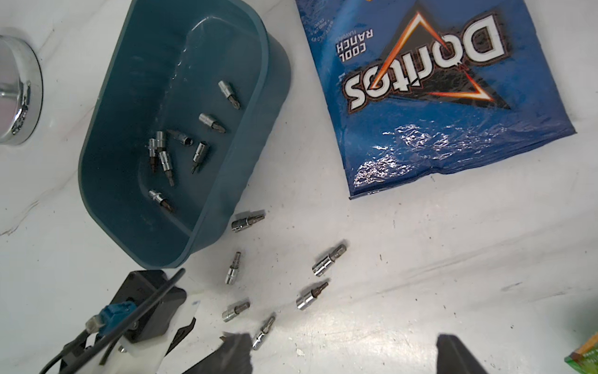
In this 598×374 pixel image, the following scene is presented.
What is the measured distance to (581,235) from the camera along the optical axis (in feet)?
0.683

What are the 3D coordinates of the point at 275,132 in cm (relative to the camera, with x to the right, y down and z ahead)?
(-2.2, -5.2, 32.6)

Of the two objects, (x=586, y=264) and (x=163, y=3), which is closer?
(x=586, y=264)

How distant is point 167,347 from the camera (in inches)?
9.15

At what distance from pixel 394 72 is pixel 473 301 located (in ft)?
0.617

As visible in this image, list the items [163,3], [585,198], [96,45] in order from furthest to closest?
[96,45]
[163,3]
[585,198]

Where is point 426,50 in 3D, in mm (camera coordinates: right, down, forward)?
(101, -101, 233)

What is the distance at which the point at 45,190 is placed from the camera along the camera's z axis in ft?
1.653

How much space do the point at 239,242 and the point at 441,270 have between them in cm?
20.7

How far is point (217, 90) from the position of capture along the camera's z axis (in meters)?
0.355

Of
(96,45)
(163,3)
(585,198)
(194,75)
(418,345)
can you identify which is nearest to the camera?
(585,198)

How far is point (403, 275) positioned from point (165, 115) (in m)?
0.311

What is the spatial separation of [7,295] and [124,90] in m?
0.412

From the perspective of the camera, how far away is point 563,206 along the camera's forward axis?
0.698ft

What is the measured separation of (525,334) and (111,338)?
293 millimetres

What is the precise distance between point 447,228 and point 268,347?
8.51 inches

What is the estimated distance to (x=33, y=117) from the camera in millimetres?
503

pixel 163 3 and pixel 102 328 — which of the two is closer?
pixel 102 328

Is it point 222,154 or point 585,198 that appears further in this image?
point 222,154

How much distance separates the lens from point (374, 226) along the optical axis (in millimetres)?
283

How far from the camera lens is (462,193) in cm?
24.6

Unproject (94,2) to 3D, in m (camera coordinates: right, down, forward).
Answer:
(-0.259, -0.225, 0.441)

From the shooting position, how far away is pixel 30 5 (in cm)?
50.1
